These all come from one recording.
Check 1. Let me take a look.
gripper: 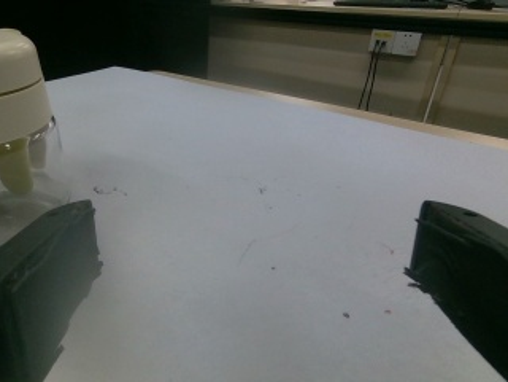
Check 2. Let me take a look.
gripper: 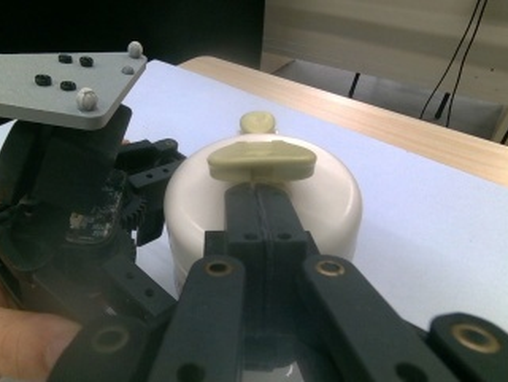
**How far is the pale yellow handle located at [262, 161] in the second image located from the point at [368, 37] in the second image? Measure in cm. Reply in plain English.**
A string stretched from the pale yellow handle located at [262, 161] in the second image to the point at [368, 37] in the second image would measure 143.5 cm.

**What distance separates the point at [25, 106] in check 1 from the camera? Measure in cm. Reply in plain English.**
The camera's distance to the point at [25, 106] in check 1 comes out to 17.8 cm.

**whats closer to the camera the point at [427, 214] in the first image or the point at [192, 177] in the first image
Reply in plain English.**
Checking the point at [427, 214] in the first image against the point at [192, 177] in the first image, the one with less depth is the point at [427, 214] in the first image.

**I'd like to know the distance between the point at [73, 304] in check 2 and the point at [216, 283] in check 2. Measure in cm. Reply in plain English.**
Measured point to point, the point at [73, 304] in check 2 and the point at [216, 283] in check 2 are 6.7 cm apart.

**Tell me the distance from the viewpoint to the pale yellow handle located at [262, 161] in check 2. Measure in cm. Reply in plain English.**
The picture puts the pale yellow handle located at [262, 161] in check 2 at a depth of 10.0 cm.

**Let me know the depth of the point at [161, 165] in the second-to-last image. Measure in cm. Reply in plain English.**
The z-distance from the camera to the point at [161, 165] in the second-to-last image is 30.4 cm.

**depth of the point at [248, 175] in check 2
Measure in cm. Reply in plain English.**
The camera is separated from the point at [248, 175] in check 2 by 10.3 cm.

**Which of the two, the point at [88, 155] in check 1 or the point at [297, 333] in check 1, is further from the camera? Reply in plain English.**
Comparing how far the point at [88, 155] in check 1 and the point at [297, 333] in check 1 are from the camera, the farther is the point at [88, 155] in check 1.

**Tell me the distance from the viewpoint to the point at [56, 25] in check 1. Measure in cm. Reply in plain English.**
From where the picture was taken, the point at [56, 25] in check 1 is about 80.2 cm away.

